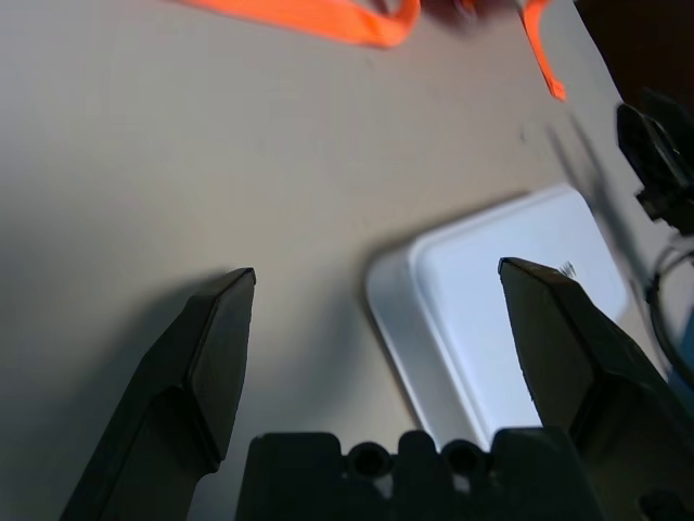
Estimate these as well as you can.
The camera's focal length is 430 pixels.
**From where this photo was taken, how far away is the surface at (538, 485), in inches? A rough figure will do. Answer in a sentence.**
The z-distance from the camera to the surface at (538, 485) is 2 inches.

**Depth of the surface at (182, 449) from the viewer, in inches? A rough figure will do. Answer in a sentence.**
Seen from the camera, the surface at (182, 449) lies at a depth of 3 inches.

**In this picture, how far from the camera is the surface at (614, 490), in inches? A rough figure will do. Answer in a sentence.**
From the viewpoint of this photo, the surface at (614, 490) is 3 inches away.

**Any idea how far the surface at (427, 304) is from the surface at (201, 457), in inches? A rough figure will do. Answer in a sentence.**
Going straight from the surface at (427, 304) to the surface at (201, 457) covers 4 inches.

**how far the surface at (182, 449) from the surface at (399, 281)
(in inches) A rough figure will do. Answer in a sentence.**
The surface at (182, 449) and the surface at (399, 281) are 4 inches apart.

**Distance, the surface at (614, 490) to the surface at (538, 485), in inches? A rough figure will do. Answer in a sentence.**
As the crow flies, the surface at (614, 490) to the surface at (538, 485) is 1 inch.

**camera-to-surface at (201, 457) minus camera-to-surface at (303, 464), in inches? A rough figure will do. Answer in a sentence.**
With the surface at (303, 464) set to zero depth, the surface at (201, 457) sits at 1 inch.

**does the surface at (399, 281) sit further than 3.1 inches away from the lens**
yes

